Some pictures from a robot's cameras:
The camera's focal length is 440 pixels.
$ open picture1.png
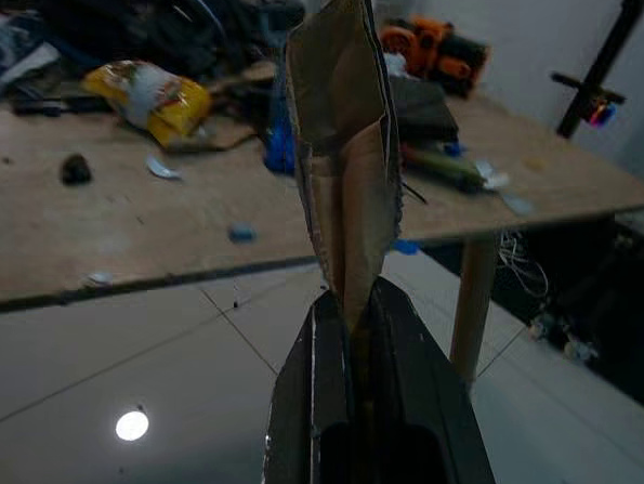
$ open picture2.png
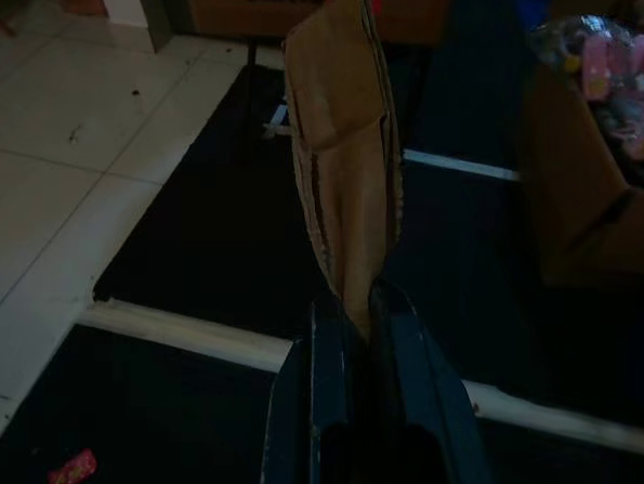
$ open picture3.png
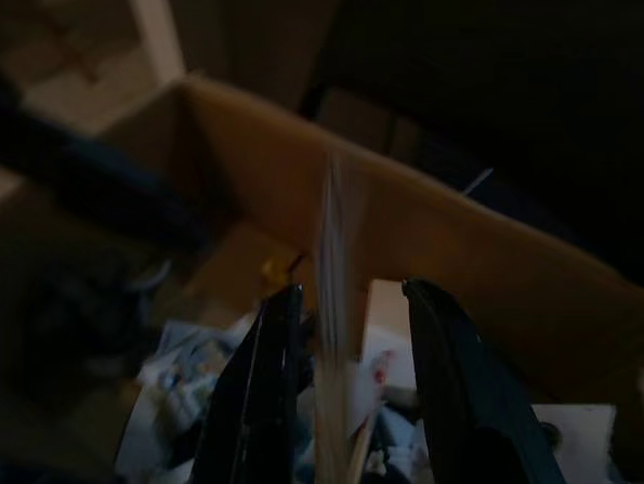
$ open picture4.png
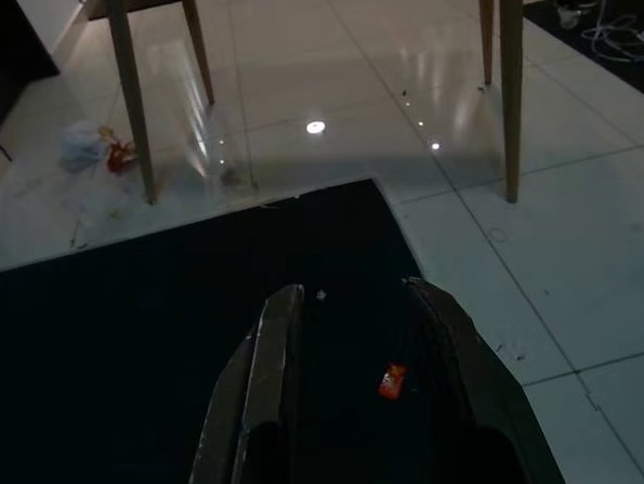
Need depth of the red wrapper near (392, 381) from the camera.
0.836 m
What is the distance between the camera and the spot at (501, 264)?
1.002 m
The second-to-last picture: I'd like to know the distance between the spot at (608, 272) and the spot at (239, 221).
0.339 m
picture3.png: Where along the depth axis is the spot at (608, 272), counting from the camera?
0.274 m
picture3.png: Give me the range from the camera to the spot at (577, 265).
0.277 m
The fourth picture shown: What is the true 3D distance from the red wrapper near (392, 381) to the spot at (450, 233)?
0.419 m
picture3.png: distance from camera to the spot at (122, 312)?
0.373 m
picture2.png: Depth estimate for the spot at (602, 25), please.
0.814 m
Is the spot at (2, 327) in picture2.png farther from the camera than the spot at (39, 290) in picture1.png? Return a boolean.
true
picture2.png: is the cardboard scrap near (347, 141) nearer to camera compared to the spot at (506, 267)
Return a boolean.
true
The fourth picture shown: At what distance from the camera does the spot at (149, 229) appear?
1.242 m
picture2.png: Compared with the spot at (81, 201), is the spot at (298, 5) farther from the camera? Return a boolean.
false
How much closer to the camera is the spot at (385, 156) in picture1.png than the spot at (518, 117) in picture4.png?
0.892 m
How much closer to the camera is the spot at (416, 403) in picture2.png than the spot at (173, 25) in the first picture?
0.398 m
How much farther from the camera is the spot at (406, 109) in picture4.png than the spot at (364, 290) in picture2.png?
1.398 m
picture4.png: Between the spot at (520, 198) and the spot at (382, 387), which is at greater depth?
the spot at (520, 198)
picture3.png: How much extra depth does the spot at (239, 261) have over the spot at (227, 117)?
0.079 m
